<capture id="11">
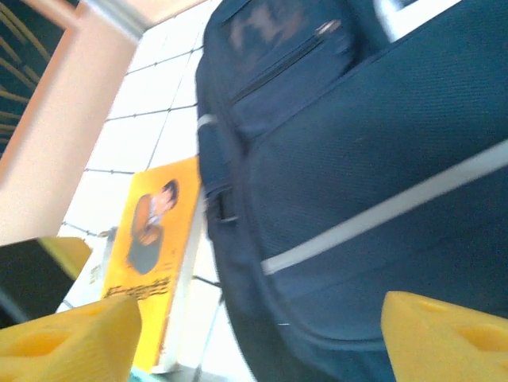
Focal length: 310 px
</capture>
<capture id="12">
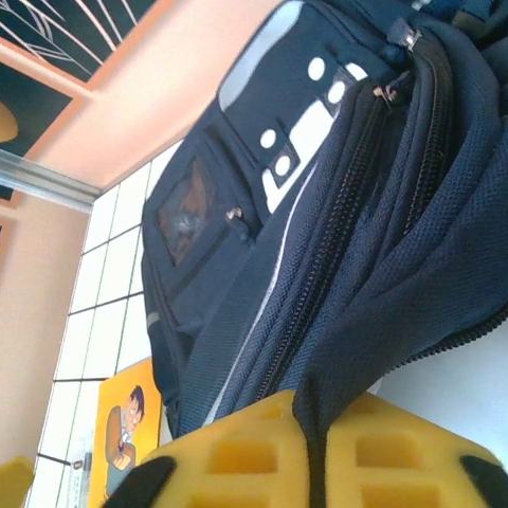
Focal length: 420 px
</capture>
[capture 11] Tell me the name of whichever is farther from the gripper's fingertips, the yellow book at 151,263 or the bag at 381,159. the yellow book
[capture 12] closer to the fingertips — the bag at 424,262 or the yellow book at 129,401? the bag
